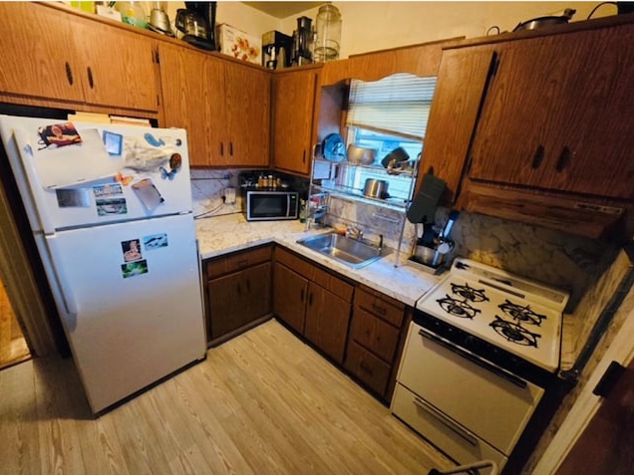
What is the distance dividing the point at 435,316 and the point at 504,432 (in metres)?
0.57

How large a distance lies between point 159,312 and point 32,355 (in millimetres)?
1191

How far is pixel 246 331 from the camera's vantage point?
7.32ft

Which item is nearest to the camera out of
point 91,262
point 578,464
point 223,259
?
point 578,464

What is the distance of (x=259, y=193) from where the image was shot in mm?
2294

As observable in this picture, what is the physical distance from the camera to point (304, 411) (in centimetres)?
162

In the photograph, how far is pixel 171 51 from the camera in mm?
1611

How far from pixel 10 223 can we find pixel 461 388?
8.87ft

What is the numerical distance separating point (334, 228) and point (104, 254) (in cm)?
165

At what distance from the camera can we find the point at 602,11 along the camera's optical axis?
1.16 metres

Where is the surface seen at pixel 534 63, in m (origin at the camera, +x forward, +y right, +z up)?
(1.08, 0.92, 0.74)

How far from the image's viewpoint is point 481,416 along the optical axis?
1.21 metres

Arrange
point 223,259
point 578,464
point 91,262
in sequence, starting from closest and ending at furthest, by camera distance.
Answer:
1. point 578,464
2. point 91,262
3. point 223,259

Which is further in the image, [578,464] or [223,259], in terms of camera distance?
[223,259]

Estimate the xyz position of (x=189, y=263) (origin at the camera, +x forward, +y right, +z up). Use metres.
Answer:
(1.60, -0.80, -0.16)

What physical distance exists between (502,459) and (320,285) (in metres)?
1.27

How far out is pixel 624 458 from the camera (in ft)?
1.87

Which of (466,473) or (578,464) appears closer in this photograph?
(578,464)

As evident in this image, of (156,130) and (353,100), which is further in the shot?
(353,100)

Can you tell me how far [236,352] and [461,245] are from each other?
1843 millimetres

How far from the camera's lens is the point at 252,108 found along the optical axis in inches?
82.6

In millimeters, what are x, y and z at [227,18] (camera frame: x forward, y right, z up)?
(2068, -729, 1790)

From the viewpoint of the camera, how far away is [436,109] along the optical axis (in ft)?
4.52
